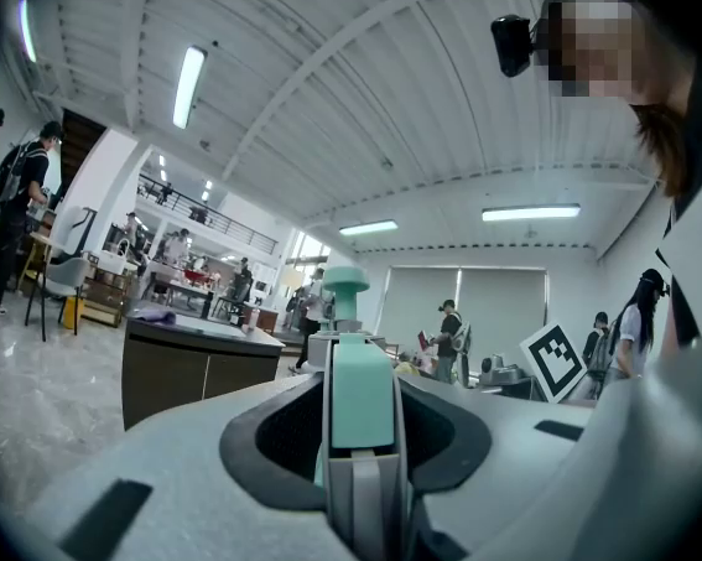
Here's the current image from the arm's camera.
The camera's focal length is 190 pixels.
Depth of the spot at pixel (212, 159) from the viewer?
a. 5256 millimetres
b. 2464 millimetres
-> b
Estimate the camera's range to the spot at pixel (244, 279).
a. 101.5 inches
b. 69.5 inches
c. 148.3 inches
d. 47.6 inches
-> c
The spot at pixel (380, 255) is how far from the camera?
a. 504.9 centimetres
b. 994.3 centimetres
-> a
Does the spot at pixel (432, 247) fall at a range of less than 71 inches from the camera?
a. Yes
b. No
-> b
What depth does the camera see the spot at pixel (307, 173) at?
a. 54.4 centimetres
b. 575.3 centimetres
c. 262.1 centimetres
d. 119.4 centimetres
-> c
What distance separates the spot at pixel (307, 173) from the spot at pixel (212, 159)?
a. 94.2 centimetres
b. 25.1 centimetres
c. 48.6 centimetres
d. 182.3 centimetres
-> d
